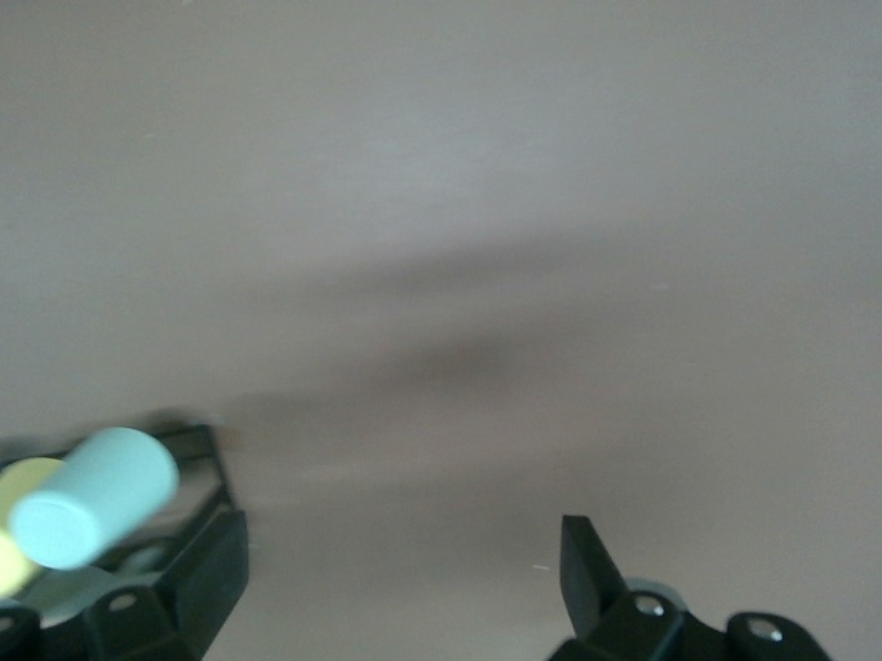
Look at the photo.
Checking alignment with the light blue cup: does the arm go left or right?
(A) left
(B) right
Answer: A
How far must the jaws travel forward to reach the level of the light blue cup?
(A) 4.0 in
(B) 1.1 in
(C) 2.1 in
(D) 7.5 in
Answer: D
